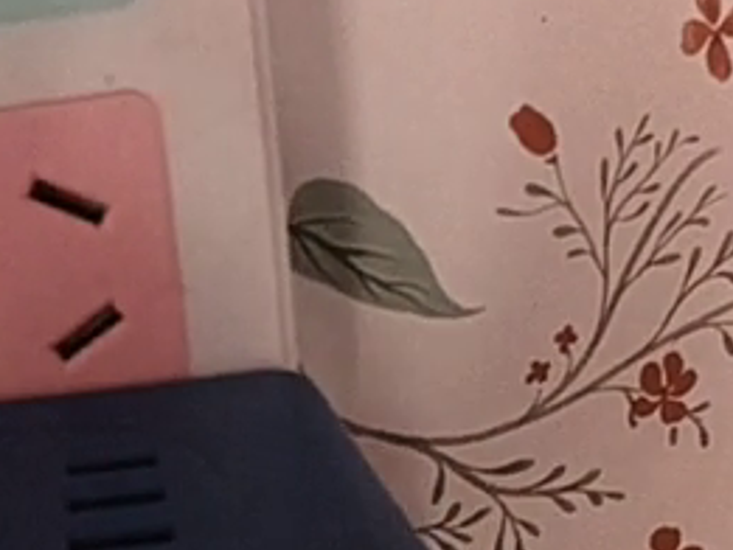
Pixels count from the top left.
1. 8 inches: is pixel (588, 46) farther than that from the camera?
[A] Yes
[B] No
[B] No
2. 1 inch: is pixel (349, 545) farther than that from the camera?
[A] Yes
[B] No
[A] Yes
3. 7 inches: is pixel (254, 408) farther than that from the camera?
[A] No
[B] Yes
[A] No
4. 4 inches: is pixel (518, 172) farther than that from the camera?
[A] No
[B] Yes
[B] Yes
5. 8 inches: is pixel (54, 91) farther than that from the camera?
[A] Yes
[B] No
[B] No
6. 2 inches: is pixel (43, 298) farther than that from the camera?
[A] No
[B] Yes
[B] Yes
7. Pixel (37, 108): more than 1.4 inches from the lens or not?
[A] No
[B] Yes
[B] Yes
